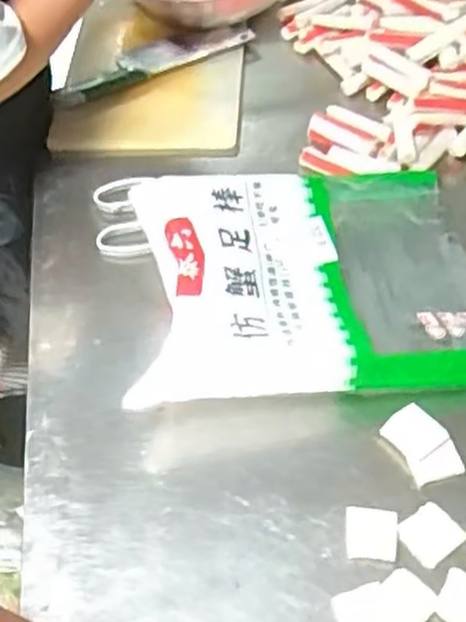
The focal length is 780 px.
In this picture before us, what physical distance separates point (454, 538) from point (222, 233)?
1.148ft

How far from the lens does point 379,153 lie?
947 mm

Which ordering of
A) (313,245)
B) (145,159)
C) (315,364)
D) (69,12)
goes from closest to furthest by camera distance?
(315,364)
(313,245)
(69,12)
(145,159)

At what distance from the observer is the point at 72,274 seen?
34.98 inches

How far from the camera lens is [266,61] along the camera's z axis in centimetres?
109.3

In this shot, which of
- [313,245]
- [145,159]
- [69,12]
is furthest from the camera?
[145,159]

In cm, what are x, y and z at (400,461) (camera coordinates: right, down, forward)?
(15.2, 13.6, 70.4)

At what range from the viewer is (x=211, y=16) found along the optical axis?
1.102 meters

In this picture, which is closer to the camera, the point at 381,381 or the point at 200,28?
the point at 381,381

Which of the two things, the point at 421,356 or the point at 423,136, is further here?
the point at 423,136

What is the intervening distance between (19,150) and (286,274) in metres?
0.427

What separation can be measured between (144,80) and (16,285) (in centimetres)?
32.0

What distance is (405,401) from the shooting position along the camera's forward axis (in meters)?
0.736

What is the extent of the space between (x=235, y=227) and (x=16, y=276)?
394mm

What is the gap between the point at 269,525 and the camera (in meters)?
0.680

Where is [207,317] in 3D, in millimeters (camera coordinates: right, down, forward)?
(-23, 7, 706)

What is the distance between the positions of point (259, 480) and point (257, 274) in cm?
19.6

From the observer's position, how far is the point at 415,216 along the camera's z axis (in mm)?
869

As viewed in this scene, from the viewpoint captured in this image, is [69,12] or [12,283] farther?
[12,283]

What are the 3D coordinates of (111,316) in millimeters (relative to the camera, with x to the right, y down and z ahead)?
(-133, 7, 852)

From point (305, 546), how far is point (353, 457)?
0.321 ft

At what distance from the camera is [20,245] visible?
100.3 cm

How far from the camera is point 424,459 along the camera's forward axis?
0.701 metres
